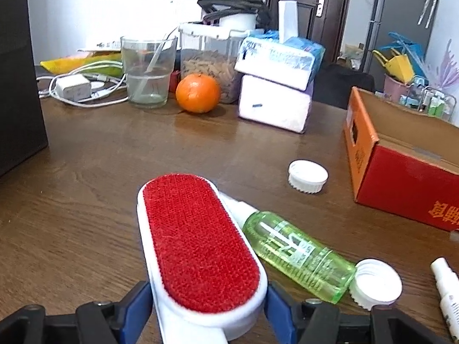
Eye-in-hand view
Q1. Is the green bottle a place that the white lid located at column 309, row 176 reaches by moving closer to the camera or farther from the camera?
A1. closer

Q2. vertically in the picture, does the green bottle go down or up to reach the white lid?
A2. up

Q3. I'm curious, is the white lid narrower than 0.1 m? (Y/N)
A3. Y

